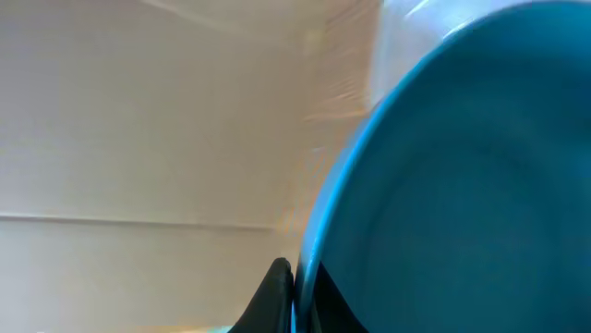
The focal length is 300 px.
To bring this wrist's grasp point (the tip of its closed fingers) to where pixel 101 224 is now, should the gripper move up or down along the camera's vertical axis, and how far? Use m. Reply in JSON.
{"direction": "down", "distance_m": 0.062}

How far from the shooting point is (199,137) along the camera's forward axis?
0.563m

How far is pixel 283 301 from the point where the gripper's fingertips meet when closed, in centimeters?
2.9

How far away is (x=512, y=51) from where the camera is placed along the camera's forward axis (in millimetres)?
129

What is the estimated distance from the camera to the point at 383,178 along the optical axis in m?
0.132

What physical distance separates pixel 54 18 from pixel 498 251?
0.603 m

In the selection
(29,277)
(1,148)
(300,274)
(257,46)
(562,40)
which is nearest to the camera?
(300,274)

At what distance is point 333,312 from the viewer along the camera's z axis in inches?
2.38

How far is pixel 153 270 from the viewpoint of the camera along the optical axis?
0.548 m

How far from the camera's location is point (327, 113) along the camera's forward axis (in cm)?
58.8

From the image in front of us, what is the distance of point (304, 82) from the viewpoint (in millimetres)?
665

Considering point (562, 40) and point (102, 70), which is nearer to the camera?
point (562, 40)

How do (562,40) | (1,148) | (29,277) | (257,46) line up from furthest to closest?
(257,46) > (29,277) > (1,148) > (562,40)

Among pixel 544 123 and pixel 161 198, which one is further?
pixel 161 198

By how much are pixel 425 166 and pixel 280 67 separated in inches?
21.51

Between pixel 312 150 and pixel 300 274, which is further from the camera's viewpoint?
pixel 312 150

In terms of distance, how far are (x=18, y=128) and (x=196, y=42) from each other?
302 mm

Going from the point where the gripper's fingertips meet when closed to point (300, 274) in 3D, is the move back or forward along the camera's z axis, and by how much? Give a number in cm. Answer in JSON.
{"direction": "back", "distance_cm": 1.8}

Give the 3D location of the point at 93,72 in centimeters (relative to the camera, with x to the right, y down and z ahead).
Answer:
(-32.4, -14.9, 47.1)

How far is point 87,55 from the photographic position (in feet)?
1.524

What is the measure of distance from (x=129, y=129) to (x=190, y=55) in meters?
0.171

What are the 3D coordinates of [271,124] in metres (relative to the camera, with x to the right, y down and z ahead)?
(-0.054, -0.090, 0.634)

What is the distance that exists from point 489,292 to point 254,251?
1.804ft

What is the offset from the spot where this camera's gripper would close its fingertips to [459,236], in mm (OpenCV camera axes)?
(75, -2, 42)

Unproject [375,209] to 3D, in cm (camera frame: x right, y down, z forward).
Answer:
(3.4, 1.8, 13.0)

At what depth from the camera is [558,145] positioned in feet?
0.475

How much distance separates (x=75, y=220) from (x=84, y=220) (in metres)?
0.012
